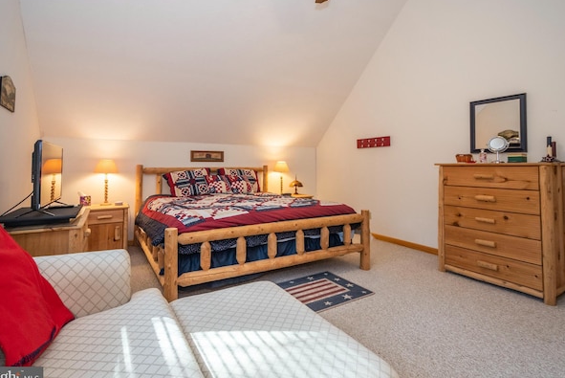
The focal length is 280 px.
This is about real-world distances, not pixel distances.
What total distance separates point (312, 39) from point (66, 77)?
2654 millimetres

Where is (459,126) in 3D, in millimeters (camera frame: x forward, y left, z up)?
(3038, -1901, 670)

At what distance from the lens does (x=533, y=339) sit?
165 centimetres

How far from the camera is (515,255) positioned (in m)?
2.23

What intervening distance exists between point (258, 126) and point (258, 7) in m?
1.72

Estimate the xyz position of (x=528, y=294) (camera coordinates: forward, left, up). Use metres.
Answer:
(2.21, -1.90, -0.81)

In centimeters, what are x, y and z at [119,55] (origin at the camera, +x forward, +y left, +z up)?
(281, 163, 133)

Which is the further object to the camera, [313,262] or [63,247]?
[313,262]

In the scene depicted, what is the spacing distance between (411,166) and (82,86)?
3.82 meters

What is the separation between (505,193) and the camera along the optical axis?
7.51 ft

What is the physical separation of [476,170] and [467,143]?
0.65 m

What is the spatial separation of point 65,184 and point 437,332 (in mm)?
3985

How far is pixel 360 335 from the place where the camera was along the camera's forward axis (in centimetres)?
170

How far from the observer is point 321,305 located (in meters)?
2.06

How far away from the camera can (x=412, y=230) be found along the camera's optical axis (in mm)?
3512

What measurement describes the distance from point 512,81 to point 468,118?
1.52 feet

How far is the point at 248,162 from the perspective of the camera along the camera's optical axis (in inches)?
180

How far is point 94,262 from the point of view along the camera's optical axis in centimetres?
123

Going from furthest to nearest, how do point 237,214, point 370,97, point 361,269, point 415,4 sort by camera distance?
point 370,97 > point 415,4 > point 361,269 > point 237,214

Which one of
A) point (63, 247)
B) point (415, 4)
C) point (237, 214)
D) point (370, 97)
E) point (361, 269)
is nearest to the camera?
point (63, 247)

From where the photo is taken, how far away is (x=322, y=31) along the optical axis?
10.7ft

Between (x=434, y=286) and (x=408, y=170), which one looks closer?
(x=434, y=286)

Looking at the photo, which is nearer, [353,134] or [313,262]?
[313,262]
